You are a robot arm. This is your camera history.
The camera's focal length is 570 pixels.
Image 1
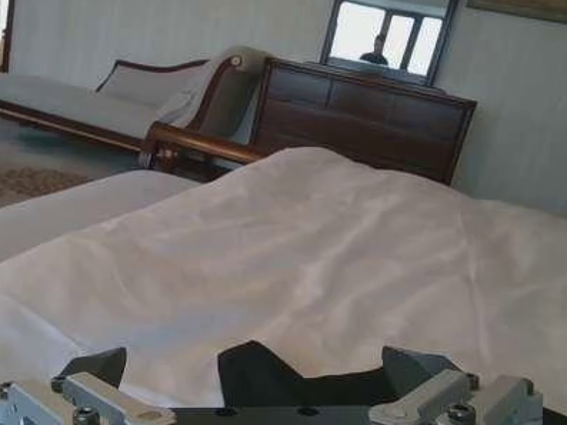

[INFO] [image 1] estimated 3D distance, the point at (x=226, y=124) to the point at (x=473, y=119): 1.47 m
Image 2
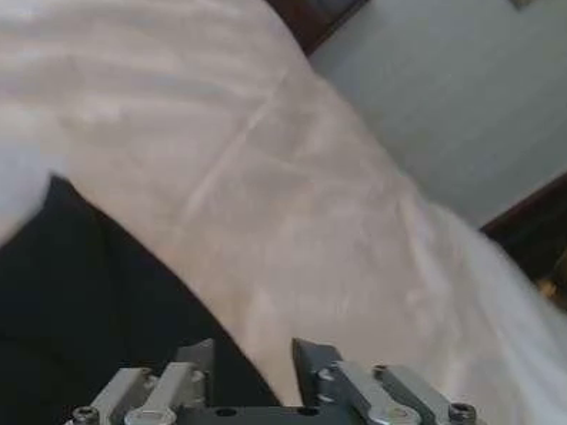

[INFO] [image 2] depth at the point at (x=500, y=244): 3.52 m
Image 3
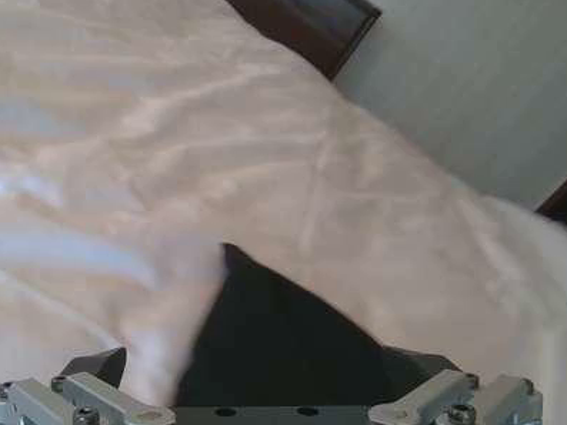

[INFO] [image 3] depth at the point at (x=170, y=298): 0.35 m
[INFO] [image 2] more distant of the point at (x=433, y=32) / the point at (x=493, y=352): the point at (x=433, y=32)
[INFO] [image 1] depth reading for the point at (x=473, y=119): 3.50 m
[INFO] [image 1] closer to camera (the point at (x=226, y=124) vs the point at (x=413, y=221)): the point at (x=413, y=221)
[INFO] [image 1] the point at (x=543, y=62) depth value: 3.36 m
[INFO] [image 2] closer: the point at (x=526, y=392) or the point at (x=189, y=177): the point at (x=189, y=177)
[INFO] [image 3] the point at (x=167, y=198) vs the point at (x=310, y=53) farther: the point at (x=310, y=53)
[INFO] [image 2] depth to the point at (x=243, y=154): 0.58 m
